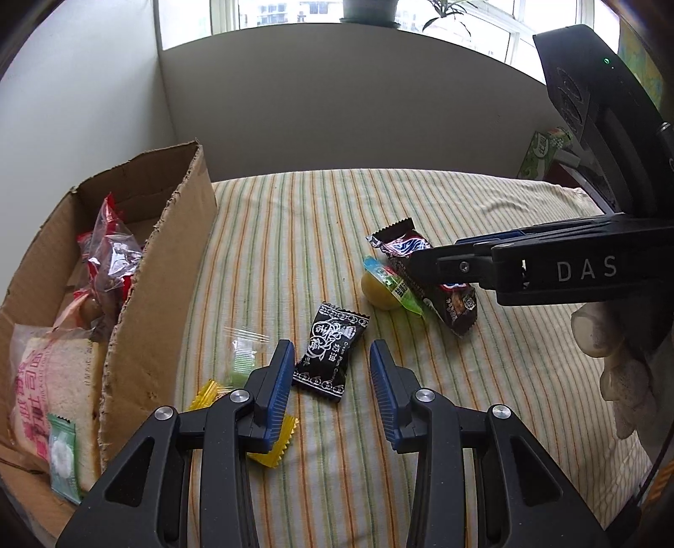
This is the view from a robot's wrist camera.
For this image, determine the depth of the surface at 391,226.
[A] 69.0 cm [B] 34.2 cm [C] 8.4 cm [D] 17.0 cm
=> [D] 17.0 cm
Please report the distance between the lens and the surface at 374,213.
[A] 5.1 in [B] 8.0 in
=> [B] 8.0 in
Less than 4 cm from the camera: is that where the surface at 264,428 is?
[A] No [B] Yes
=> [A] No
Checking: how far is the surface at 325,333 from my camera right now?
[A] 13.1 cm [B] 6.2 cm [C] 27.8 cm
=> [A] 13.1 cm
